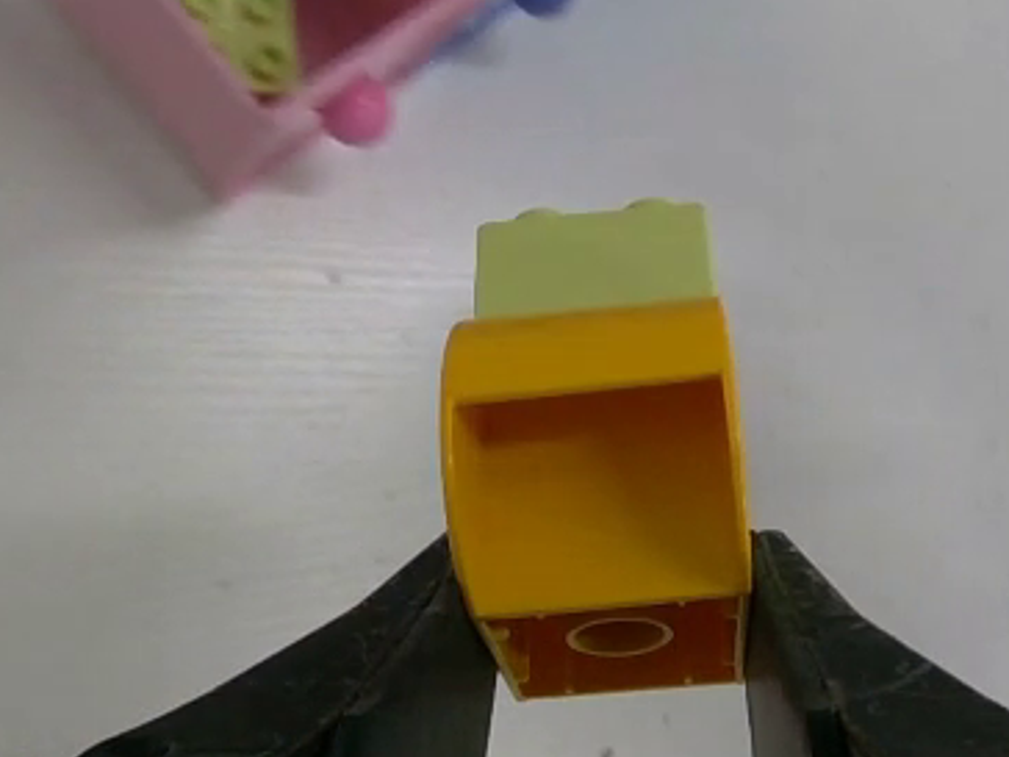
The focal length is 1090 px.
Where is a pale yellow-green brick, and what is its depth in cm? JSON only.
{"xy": [591, 262], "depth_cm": 14.1}
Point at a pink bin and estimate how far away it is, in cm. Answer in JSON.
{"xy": [181, 59], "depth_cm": 25.3}
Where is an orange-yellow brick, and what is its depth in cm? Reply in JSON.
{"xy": [597, 461], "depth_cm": 12.1}
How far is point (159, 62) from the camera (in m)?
0.26
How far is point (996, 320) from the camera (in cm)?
46.5
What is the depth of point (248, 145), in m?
0.26
